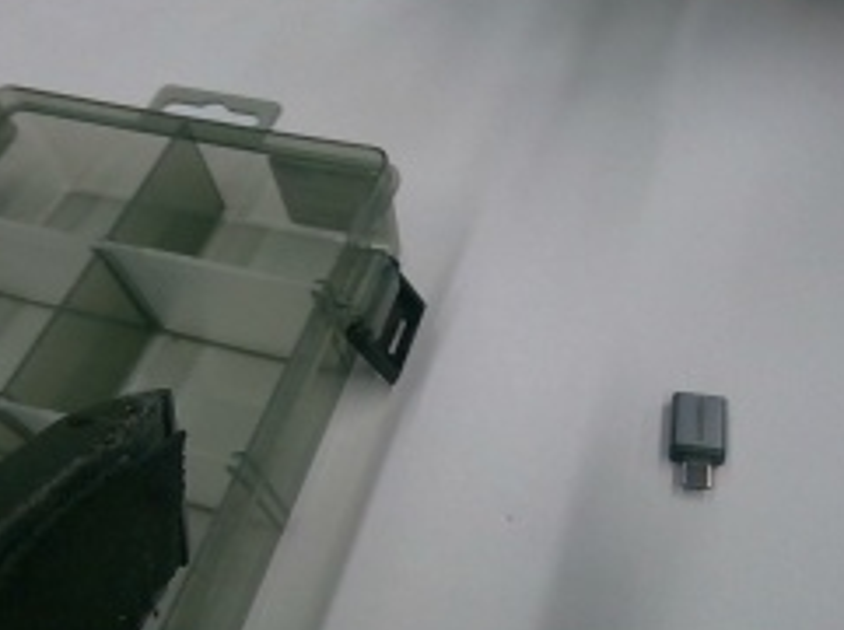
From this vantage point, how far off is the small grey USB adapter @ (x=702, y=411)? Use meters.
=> 0.205 m
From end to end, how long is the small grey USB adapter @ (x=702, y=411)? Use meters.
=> 0.024 m
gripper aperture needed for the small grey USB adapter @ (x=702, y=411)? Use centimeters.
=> 1.5 cm
